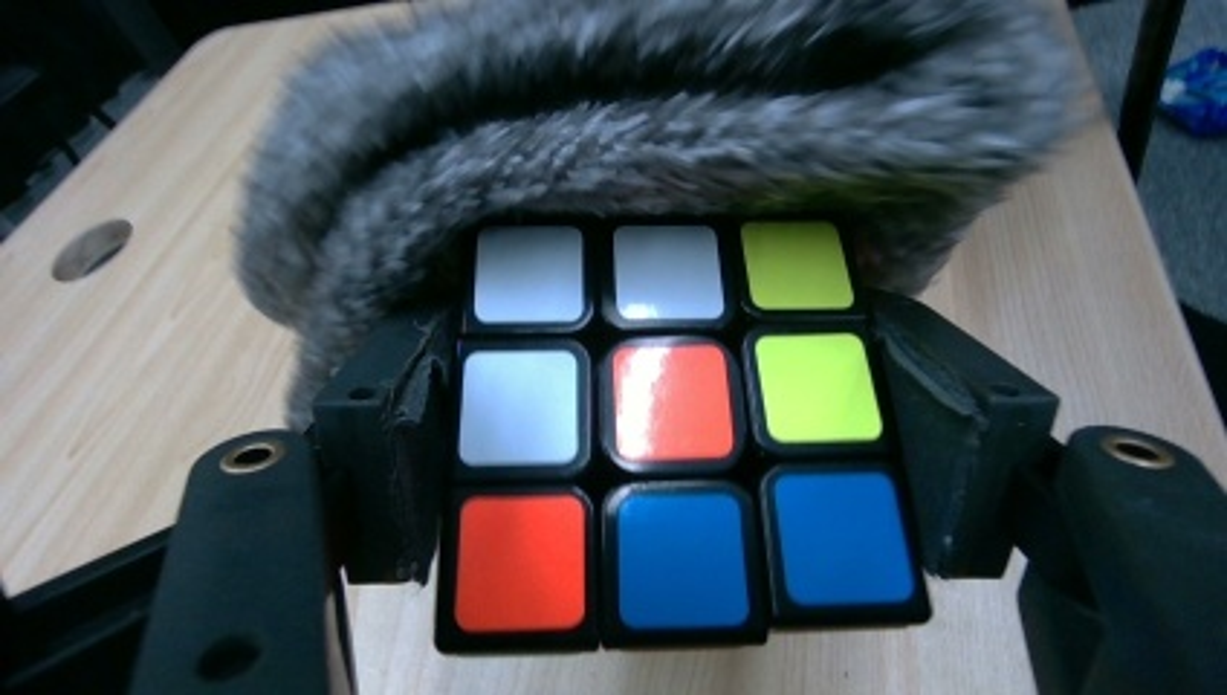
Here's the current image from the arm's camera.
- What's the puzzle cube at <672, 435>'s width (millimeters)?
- Around 57 mm across.
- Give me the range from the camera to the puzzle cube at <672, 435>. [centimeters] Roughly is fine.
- It's roughly 8 cm from the lens.
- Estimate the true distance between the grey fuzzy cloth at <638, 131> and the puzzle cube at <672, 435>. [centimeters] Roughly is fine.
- Roughly 5 cm in a straight line.
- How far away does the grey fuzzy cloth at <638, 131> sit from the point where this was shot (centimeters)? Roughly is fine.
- 10 cm or so.
